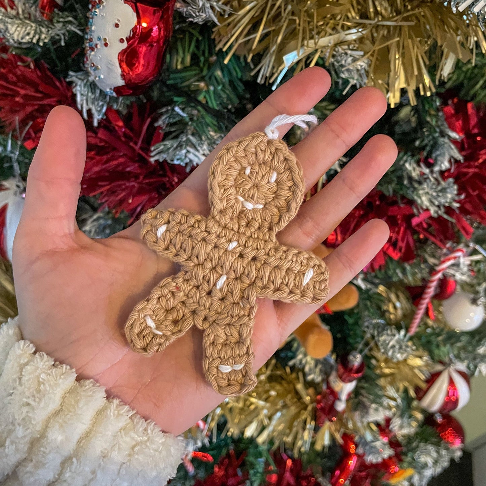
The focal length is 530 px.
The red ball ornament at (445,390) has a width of 5.4 cm.
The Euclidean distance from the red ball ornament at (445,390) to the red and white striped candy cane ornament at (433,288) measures 11.7 cm.
